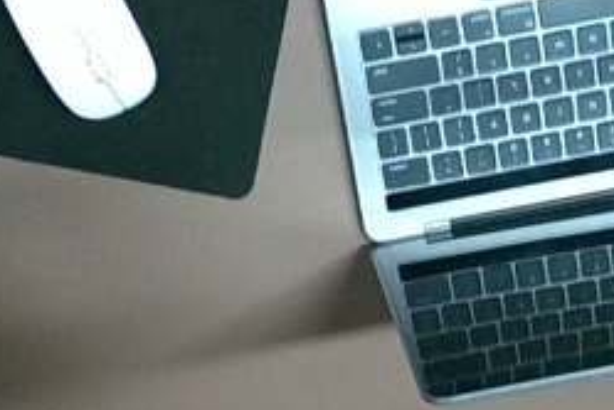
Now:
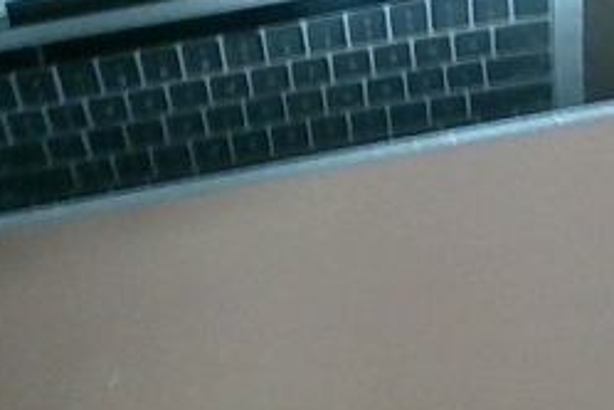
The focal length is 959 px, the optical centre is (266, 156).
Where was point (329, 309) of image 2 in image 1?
out of view
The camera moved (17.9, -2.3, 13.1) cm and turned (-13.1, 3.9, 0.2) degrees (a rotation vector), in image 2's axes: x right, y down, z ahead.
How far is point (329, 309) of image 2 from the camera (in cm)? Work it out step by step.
In image 1: out of view, so can't triangulate
Depth by eye ≈ 49.1 cm
